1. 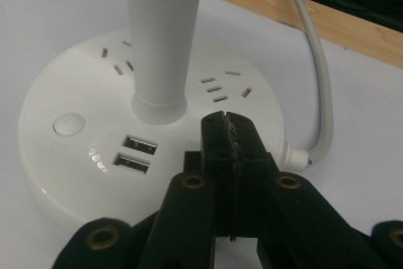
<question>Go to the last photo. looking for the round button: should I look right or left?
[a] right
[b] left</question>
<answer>b</answer>
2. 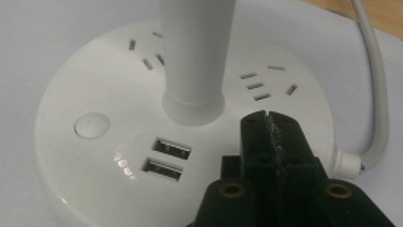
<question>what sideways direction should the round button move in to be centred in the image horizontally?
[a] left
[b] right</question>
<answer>b</answer>
